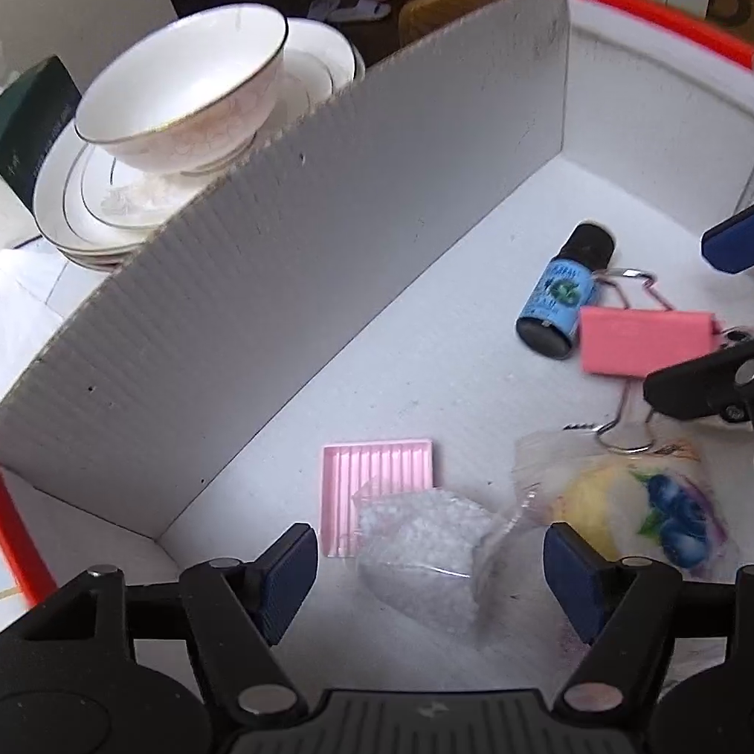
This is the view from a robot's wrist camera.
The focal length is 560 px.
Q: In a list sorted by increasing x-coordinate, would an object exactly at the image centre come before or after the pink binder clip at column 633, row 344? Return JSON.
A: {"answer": "before"}
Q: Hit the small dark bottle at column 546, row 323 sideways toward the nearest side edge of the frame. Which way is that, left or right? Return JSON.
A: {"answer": "right"}
